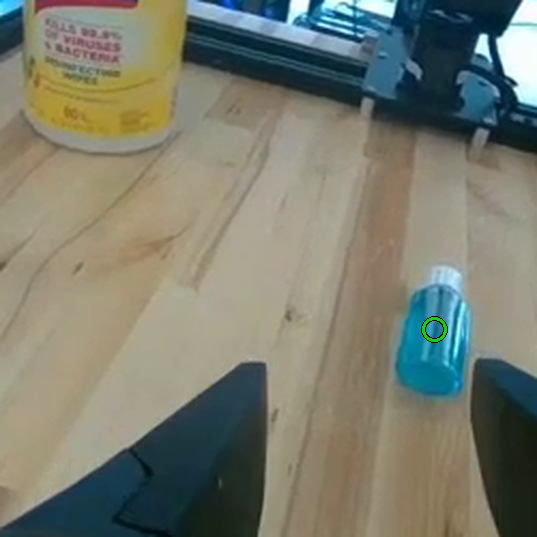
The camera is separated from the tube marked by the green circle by 37.1 cm.
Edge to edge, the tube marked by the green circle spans 3.6 cm.
